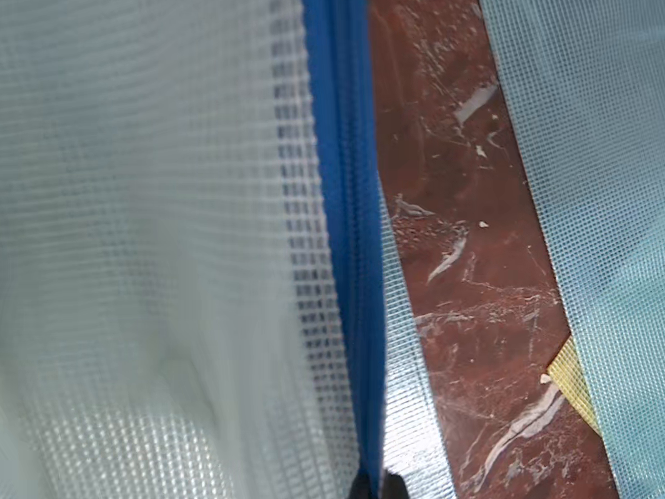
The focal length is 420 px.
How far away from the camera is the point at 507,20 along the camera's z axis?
0.24m

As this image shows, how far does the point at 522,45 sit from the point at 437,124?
0.241 ft

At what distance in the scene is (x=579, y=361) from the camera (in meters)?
0.25

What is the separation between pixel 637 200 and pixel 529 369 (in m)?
0.13

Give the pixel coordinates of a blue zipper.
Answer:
(337, 140)

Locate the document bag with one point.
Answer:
(71,206)

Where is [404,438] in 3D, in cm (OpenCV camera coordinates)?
(4.1, 9.8, 22.9)

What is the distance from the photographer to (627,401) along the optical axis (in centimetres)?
25.8

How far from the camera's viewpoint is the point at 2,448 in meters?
0.17

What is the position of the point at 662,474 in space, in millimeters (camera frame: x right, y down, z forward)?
(228, 145, 265)

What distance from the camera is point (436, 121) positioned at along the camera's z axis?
0.23 m

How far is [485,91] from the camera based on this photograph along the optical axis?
23.9 cm

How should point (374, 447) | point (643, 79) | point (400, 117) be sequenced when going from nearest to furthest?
point (374, 447)
point (400, 117)
point (643, 79)

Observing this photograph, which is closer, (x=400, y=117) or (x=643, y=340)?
(x=400, y=117)

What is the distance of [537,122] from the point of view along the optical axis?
0.802 feet

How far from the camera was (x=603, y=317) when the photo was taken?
0.835 ft

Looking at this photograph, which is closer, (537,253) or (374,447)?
(374,447)

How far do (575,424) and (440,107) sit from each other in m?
0.21

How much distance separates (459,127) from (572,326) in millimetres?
137
